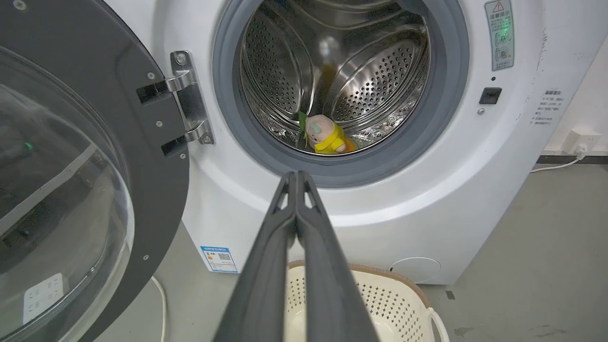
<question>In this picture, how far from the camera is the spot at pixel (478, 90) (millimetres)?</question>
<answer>About 295 mm from the camera.</answer>
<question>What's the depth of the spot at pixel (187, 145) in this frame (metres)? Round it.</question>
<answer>Depth: 0.34 m.</answer>
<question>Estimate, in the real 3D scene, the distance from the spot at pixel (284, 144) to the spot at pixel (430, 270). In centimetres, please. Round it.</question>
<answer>Approximately 43 cm.</answer>
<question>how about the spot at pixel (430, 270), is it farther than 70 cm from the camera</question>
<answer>No</answer>
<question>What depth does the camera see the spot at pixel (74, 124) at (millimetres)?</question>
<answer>The camera is 227 mm from the spot at pixel (74, 124).</answer>
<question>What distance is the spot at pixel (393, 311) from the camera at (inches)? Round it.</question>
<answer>19 in from the camera.</answer>
